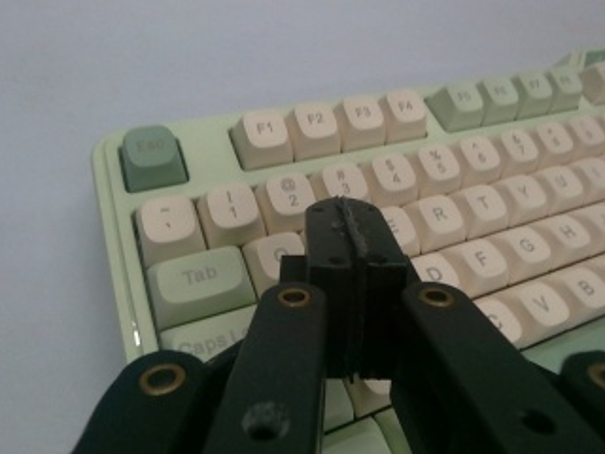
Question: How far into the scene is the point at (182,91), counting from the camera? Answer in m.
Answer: ~0.202 m

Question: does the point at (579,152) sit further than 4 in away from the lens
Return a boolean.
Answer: true

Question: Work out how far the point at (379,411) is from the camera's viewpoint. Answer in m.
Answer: ~0.104 m

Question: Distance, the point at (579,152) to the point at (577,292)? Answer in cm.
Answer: ~7.0 cm

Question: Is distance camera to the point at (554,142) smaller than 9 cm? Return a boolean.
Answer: false

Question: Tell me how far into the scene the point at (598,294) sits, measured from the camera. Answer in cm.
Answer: ~13.0 cm

